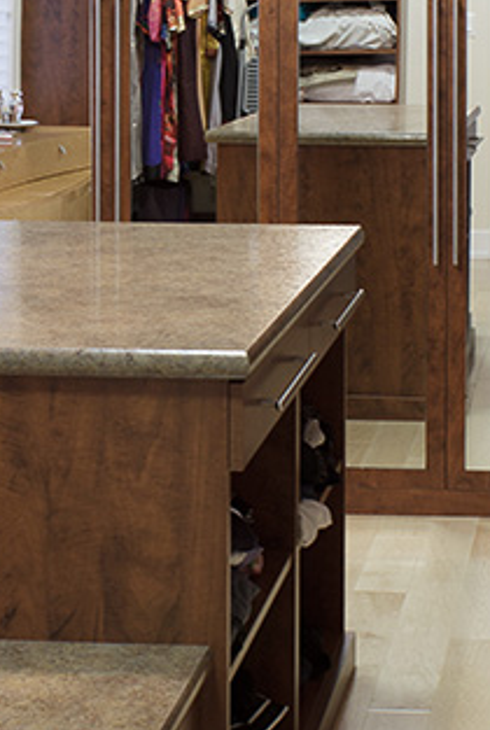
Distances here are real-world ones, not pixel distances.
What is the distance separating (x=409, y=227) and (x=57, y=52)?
3.31ft

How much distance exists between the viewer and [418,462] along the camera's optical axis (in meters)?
5.42

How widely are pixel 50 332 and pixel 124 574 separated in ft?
1.09

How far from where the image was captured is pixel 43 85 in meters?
5.22

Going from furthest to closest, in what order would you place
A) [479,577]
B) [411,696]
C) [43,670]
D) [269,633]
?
1. [479,577]
2. [411,696]
3. [269,633]
4. [43,670]

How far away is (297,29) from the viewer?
5.26m

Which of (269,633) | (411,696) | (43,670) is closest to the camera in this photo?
(43,670)

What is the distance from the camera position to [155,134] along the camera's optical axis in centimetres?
527

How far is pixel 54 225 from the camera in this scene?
4.12m

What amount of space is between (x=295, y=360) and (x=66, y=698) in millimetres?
829

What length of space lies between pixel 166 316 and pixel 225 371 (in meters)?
0.32

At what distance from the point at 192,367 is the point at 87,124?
2.78m

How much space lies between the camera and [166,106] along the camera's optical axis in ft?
17.2

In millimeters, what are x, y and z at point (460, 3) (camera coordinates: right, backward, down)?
(549, -5275, -919)

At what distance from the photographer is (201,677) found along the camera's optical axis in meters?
2.61

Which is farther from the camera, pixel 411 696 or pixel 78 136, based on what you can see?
pixel 78 136

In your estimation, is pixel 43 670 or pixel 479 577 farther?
pixel 479 577

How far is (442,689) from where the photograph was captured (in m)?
4.04

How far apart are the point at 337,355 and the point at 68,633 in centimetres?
148

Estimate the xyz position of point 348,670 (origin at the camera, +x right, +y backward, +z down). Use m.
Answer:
(0.20, -4.09, 0.59)

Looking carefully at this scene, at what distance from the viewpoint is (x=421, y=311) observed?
5357 mm

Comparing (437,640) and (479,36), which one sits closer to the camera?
(437,640)

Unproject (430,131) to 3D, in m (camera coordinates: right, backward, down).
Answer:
(0.47, -5.29, -0.59)
